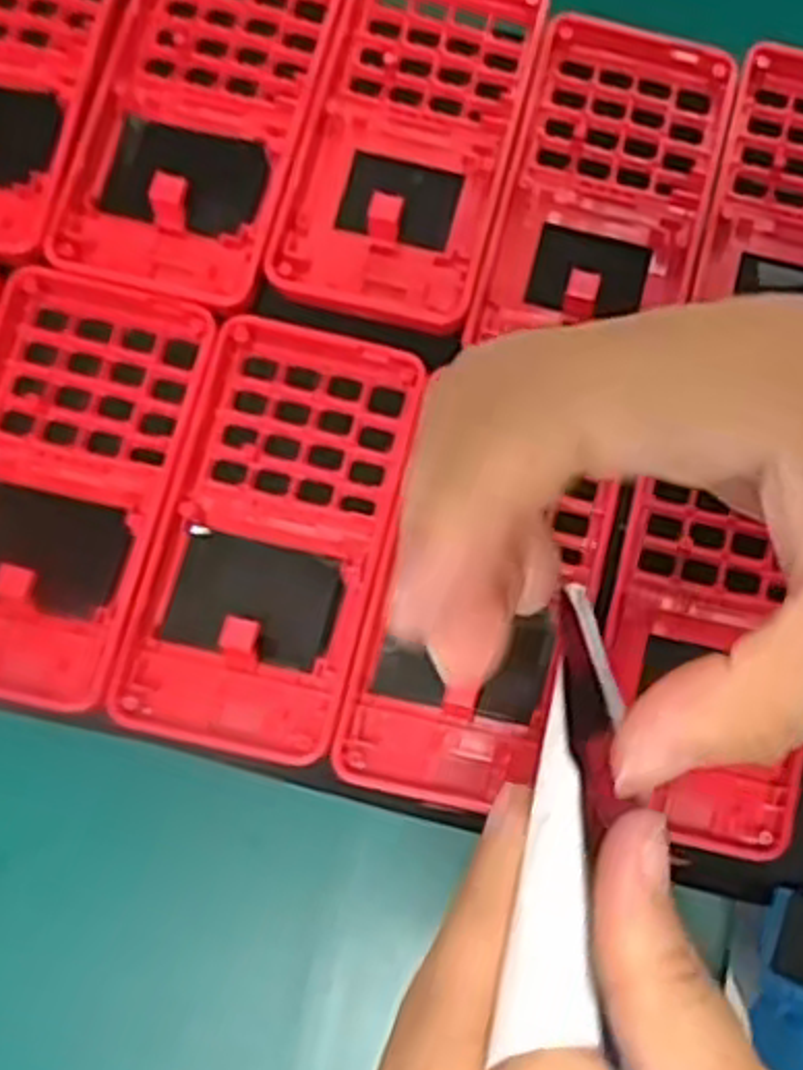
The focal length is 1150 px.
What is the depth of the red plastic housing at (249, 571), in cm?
32.9
